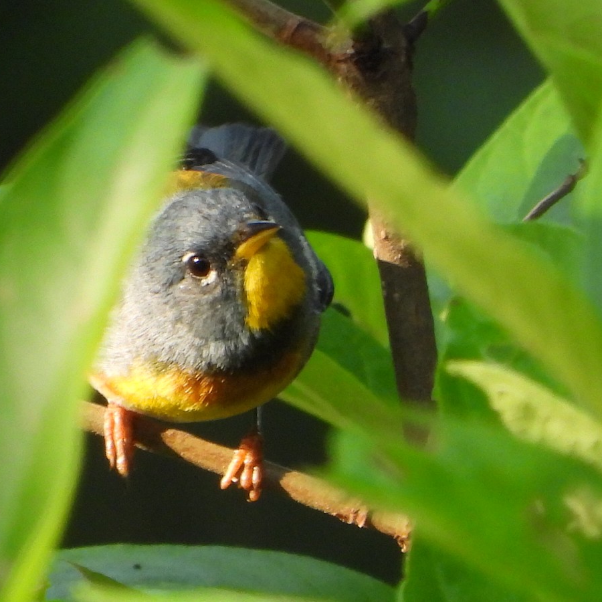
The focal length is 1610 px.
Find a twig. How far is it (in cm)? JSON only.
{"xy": [272, 471], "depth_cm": 27.4}
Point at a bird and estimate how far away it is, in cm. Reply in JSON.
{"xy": [213, 300], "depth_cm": 36.5}
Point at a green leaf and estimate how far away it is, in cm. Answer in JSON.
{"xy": [525, 160], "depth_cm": 28.3}
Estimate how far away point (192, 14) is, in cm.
16.8
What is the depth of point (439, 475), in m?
0.168
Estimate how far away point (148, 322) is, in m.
0.368
